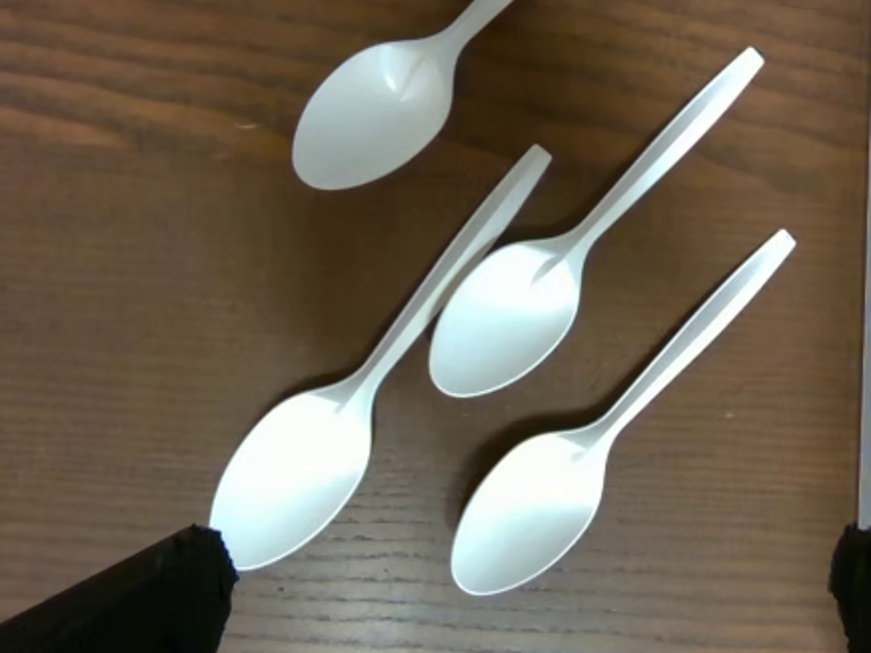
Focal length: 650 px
Suppose the picture is reflected across a vertical line. Would the spoon @ (510, 312) then sit to the right or left of the thin white utensil handle @ (746, 282)?
Right.

From the camera's view, which side of the thin white utensil handle @ (746, 282) should you push, left or right, to slide it away from the spoon @ (510, 312)?
Left.

